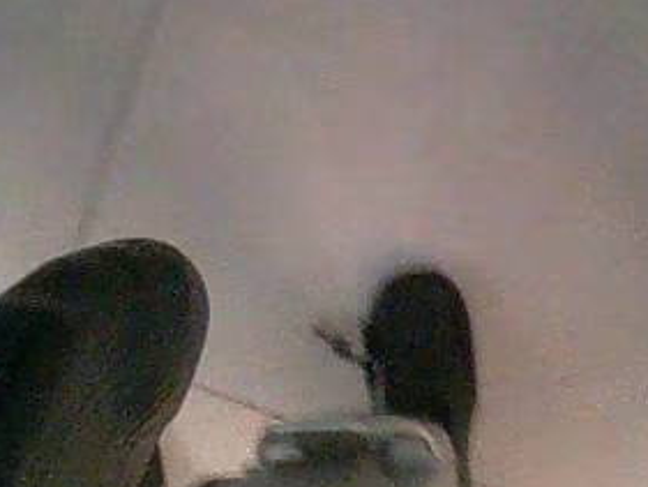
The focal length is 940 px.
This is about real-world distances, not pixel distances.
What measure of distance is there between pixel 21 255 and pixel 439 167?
12.53 inches

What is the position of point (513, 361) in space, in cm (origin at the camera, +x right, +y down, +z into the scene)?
(13.2, 8.1, 64.5)

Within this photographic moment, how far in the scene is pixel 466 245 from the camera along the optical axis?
65.3cm

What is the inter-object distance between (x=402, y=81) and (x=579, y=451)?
28.4cm

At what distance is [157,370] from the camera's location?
0.096 m

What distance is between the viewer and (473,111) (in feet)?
2.136

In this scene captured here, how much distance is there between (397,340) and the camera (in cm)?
64.5

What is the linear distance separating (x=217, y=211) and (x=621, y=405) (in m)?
0.315

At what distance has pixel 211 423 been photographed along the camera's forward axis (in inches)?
27.46

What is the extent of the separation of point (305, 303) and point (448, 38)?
21.4 centimetres

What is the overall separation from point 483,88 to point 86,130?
294 mm

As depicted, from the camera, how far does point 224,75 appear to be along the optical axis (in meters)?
0.690

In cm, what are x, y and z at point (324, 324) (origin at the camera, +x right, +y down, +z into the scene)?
(0.2, 5.8, 67.6)

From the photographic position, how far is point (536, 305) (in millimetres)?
641

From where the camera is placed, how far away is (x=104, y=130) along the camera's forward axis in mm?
710

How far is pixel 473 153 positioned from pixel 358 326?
0.147 meters

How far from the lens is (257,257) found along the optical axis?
0.686 metres

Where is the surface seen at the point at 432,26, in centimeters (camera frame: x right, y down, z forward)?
(7.8, -15.3, 65.7)
